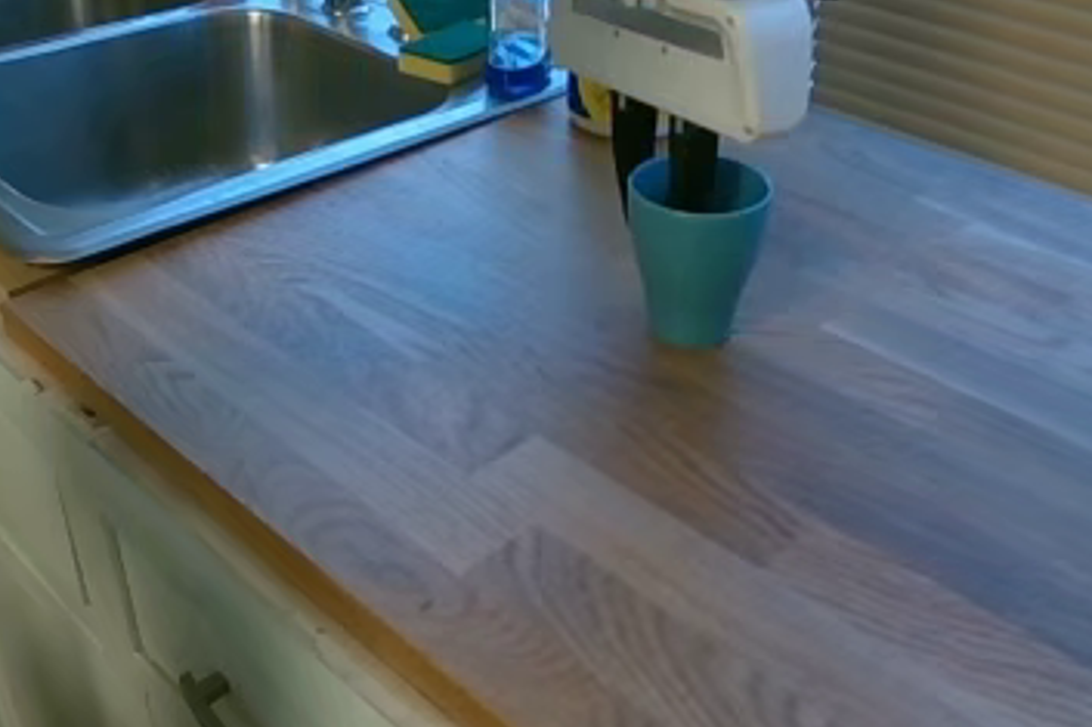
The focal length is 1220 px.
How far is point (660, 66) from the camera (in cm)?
66.1
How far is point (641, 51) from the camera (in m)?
0.672
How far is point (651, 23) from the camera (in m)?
0.663
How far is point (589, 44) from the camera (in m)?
0.716
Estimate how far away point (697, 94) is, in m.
0.639
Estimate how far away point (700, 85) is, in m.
0.634
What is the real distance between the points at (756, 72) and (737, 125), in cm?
3.4
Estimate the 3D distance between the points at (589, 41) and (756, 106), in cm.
15.2
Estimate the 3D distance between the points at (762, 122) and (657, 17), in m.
0.097
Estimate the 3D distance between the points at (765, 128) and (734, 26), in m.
0.053
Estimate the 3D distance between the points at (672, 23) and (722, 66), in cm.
4.8
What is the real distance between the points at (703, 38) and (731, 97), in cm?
3.7
